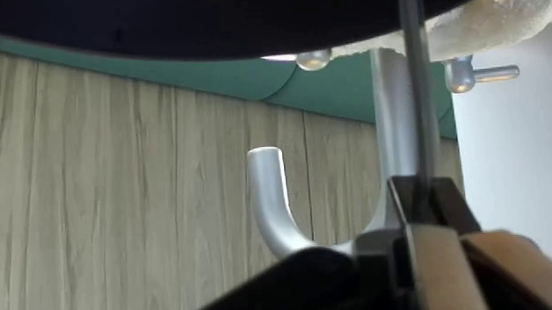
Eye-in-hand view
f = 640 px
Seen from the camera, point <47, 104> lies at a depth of 144.2 centimeters.
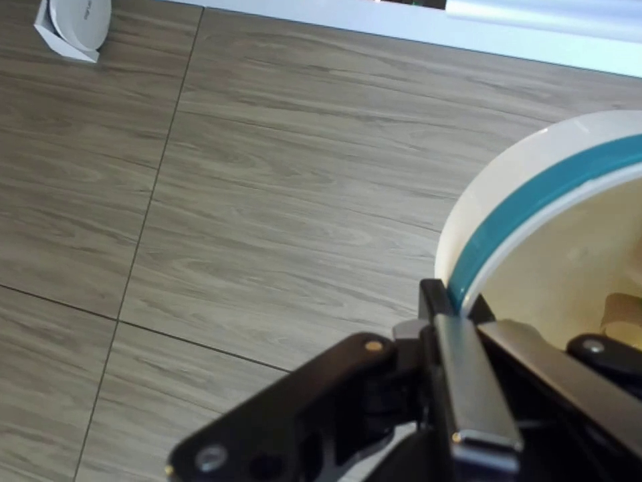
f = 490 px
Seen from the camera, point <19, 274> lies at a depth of 162.0 centimeters.
